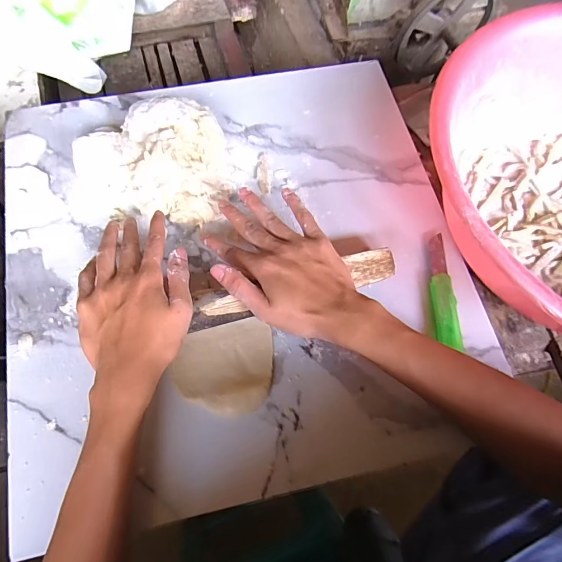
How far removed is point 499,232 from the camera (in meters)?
0.455

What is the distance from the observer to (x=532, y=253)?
0.449 meters

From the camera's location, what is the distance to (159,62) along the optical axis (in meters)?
1.018

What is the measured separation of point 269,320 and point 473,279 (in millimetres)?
247

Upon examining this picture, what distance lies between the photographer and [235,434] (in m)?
0.341

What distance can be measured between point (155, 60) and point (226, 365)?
0.997 meters

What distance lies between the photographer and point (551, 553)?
0.336m

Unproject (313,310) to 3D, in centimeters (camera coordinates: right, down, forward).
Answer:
(2.8, 2.7, 32.9)

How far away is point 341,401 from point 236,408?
105 mm

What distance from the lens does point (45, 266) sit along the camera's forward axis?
383 millimetres

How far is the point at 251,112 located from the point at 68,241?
0.277 m

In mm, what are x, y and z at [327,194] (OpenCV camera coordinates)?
(54, -101, 449)

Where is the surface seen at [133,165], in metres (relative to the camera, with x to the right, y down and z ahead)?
(-0.159, -0.123, 0.391)

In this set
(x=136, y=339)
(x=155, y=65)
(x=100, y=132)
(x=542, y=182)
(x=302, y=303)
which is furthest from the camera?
(x=155, y=65)

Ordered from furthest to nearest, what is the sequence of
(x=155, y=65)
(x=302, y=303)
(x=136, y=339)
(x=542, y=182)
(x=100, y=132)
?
(x=155, y=65) → (x=542, y=182) → (x=100, y=132) → (x=302, y=303) → (x=136, y=339)

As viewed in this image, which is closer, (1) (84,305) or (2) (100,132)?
(1) (84,305)

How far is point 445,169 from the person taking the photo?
0.345 m

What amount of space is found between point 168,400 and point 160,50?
104.2 centimetres

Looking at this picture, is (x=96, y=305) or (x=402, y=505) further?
(x=402, y=505)

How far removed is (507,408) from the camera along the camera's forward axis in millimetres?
298

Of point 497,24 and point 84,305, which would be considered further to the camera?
point 497,24

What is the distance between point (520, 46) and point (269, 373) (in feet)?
1.521

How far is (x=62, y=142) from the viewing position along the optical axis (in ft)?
1.457
